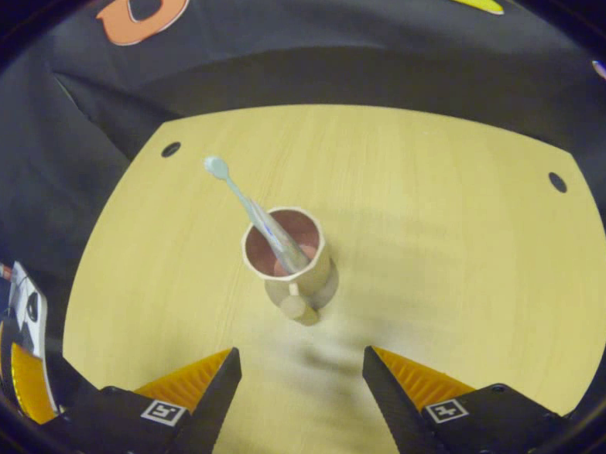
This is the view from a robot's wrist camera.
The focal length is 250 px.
In this image, the depth of the point at (290, 390) is roughly 21.9 centimetres.
Of the point at (283, 366) and the wooden desktop at (440, 216), the one farther from the camera is the wooden desktop at (440, 216).
Measured point to point, the point at (290, 390) and the wooden desktop at (440, 216) are 30.2 centimetres apart.
